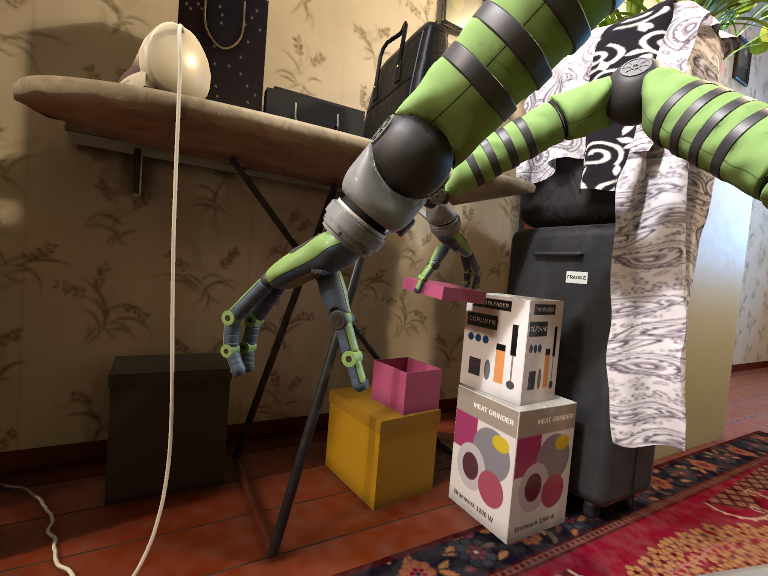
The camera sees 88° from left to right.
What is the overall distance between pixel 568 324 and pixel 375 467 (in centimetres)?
61.1

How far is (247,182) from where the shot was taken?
0.955m

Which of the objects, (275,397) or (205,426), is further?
(275,397)

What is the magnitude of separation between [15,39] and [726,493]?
2228mm

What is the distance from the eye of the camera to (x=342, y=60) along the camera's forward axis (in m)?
1.320

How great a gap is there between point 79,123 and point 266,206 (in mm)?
387

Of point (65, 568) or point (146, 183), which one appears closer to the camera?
point (65, 568)

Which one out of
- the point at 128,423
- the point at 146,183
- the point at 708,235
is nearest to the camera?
the point at 128,423

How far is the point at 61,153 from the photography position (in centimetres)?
98.1

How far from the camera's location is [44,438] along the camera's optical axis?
101.0 cm

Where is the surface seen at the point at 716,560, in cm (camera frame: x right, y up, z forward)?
(73.1, -59.9, 87.2)

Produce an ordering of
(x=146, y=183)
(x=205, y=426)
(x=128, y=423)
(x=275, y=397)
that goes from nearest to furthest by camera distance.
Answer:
(x=128, y=423) → (x=205, y=426) → (x=146, y=183) → (x=275, y=397)

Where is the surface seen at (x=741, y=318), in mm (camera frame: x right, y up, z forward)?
(2789, -238, 3097)

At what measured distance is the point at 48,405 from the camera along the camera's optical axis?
39.72 inches

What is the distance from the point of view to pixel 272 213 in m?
0.988

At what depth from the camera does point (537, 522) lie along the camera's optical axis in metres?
0.915

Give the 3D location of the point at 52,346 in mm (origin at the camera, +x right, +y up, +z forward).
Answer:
(-838, -148, 1003)

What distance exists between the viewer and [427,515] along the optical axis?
953mm

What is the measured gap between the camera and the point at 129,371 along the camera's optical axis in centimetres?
91.0

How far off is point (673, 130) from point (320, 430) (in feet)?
4.152

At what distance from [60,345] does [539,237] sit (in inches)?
51.40

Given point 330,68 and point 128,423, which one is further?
point 330,68

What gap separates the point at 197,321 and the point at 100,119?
591 millimetres
